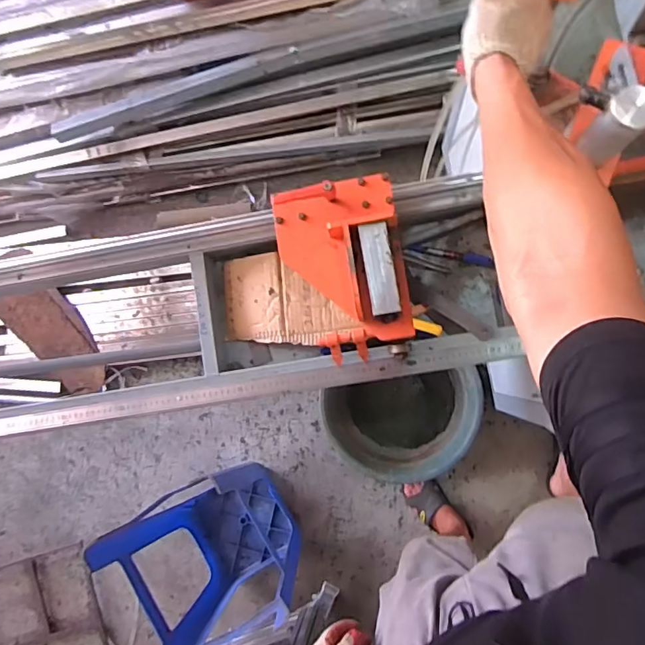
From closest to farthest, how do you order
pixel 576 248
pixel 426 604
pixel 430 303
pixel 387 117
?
pixel 576 248 → pixel 426 604 → pixel 430 303 → pixel 387 117

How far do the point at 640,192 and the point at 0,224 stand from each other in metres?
1.663

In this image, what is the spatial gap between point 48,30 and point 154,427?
1.145 metres

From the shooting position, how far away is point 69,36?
1.428 meters

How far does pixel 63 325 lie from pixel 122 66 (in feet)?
2.436

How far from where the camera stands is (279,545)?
1.384 m

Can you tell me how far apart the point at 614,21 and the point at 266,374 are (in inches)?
28.86

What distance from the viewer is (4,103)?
4.735 ft

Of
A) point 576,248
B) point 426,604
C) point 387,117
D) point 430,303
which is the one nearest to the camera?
point 576,248

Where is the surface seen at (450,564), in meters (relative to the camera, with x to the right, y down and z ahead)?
(0.215, 0.408, 0.830)

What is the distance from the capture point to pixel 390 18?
4.131ft

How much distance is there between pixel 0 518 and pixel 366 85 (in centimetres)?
156.7

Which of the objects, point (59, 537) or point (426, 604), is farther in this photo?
point (59, 537)

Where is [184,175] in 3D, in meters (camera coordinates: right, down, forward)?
(-0.397, -0.422, 1.477)

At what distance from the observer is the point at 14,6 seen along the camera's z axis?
4.871 feet

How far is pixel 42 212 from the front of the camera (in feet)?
4.929

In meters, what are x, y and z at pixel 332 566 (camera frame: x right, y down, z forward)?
(0.027, 0.661, 1.346)

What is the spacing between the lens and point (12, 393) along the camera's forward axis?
1560 mm

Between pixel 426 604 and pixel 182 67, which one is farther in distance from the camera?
pixel 182 67

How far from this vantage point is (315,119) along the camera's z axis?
1416mm

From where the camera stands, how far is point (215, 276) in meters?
0.855

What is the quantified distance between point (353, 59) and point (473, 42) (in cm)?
95.7

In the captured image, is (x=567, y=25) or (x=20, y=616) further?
(x=20, y=616)
